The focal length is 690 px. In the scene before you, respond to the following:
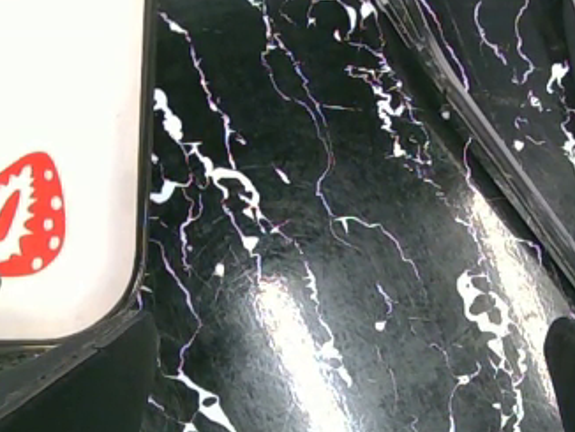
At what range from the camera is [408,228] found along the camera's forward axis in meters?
0.377

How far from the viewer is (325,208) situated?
369 mm

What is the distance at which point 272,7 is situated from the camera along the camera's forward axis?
378mm

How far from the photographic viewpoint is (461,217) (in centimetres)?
38.4

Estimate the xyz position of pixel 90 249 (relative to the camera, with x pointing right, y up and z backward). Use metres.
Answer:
(-0.093, -0.016, -0.337)

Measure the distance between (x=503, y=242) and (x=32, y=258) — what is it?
249 mm

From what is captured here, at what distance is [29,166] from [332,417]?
0.194 metres

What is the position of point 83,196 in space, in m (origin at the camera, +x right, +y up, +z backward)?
(-0.097, 0.009, -0.341)

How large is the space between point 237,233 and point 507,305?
15.9 cm

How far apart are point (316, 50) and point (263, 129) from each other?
0.054 m

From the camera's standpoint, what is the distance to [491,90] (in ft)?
1.307

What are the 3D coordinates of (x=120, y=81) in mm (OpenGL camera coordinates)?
(-81, 65, -351)

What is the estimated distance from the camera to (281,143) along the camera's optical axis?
369mm

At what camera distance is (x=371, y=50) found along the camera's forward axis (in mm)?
387

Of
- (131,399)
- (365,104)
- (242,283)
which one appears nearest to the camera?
(131,399)

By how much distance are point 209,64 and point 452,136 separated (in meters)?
0.140

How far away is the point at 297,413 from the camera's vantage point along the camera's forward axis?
0.352 meters

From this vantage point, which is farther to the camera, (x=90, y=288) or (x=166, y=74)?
(x=166, y=74)

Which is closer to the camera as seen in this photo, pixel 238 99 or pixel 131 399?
pixel 131 399

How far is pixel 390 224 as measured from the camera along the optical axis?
375 millimetres

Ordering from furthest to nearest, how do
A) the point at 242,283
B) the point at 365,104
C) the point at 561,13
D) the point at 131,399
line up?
the point at 561,13, the point at 365,104, the point at 242,283, the point at 131,399

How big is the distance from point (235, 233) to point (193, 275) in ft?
0.099
